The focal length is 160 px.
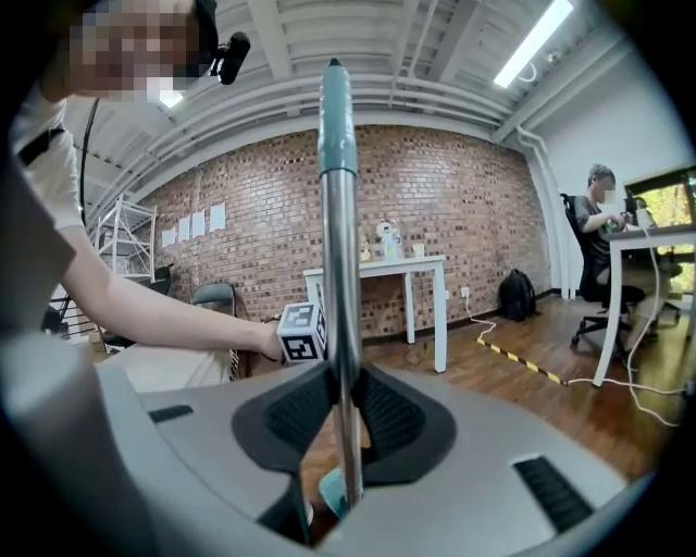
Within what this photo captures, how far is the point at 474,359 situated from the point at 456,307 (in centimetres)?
67.1

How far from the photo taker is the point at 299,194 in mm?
1487

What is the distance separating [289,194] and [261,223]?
406 millimetres

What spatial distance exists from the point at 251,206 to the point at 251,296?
0.927 m

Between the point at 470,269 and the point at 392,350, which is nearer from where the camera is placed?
the point at 392,350

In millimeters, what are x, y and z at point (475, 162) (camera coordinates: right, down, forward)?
(1652, -1445, 1510)

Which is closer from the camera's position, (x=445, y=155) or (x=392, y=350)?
(x=392, y=350)

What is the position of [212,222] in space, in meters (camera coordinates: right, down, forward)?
(-1.489, -0.597, 1.483)

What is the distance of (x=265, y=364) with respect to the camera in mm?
1294

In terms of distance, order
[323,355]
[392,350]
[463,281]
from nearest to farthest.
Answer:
[323,355] → [392,350] → [463,281]

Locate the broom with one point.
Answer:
[336,218]

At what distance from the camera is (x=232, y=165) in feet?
4.858

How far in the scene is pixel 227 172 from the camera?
1481 millimetres

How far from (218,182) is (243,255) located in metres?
1.013

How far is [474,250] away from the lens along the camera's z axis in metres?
1.497

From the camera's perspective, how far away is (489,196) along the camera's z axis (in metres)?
1.507

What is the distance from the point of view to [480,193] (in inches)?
59.23

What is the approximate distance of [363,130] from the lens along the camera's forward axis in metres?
1.496
